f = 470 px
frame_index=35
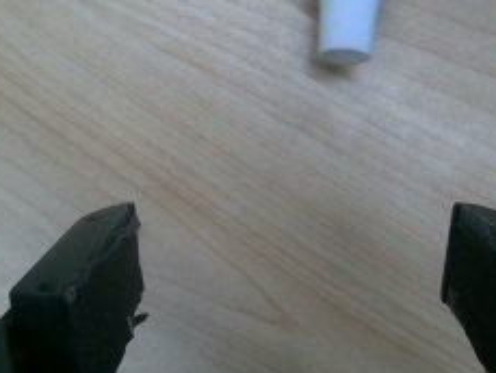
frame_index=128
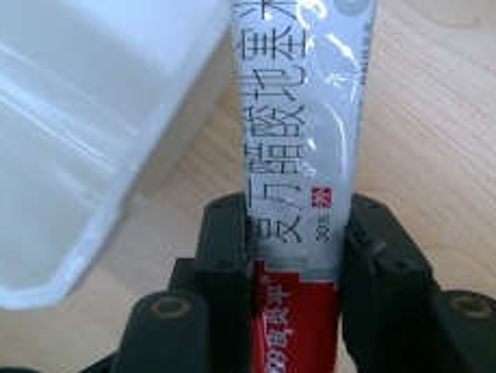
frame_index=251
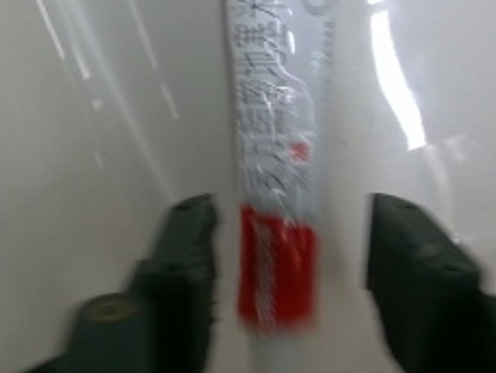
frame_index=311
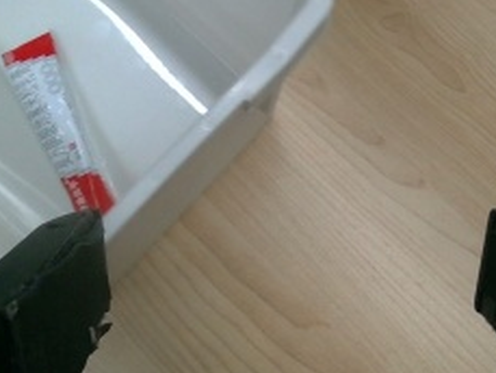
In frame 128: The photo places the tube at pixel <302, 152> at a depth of 8.4 cm.
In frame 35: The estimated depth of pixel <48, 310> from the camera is 6.6 cm.
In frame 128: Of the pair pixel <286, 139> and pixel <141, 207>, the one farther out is pixel <141, 207>.
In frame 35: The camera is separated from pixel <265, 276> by 13.4 cm.
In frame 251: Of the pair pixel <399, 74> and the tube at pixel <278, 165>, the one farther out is pixel <399, 74>.
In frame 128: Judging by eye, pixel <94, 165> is 27.2 cm from the camera.
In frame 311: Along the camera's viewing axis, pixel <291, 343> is 25.4 cm out.
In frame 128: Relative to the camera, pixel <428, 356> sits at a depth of 7.3 cm.
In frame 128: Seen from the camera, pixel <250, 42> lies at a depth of 7.9 cm.
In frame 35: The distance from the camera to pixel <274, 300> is 13.4 cm.
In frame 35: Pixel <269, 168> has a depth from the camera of 13.3 cm.
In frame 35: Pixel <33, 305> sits 6.6 cm from the camera.
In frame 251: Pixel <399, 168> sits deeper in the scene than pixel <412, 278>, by 6.4 cm.
